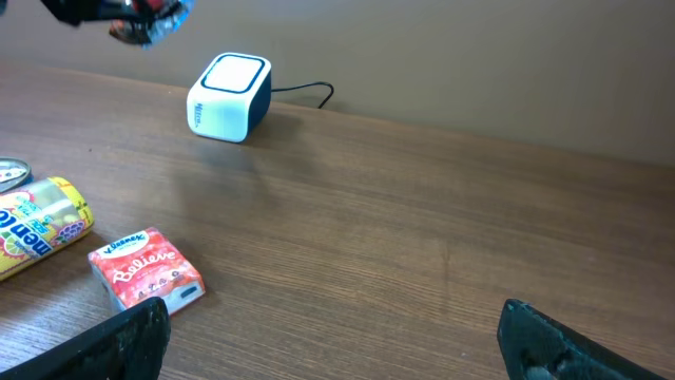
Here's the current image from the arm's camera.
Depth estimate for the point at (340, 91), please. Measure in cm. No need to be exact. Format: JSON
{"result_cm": 59}
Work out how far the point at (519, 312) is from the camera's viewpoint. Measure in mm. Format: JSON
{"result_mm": 85}
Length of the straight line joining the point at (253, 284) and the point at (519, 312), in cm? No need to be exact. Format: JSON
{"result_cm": 23}
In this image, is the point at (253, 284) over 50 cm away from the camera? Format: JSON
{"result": false}
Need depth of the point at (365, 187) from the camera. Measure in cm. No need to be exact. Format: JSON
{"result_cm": 42}
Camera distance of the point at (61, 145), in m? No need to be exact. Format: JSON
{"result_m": 0.43}
